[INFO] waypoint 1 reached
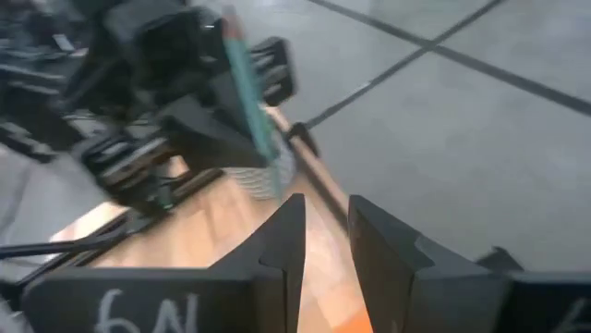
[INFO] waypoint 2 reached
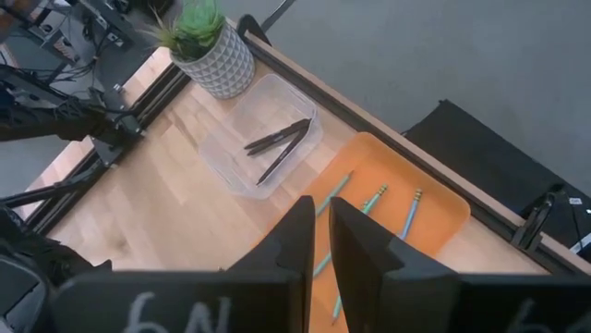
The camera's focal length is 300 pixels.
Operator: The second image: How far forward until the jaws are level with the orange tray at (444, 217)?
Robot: Estimated 265 mm.
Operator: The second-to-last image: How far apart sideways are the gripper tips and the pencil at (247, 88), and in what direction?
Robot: 34 mm to the left, more or less.
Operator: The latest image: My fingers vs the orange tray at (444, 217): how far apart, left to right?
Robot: About 198 mm to the right, I think.
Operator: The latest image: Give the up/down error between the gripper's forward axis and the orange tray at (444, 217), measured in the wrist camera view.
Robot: Approximately 158 mm down.
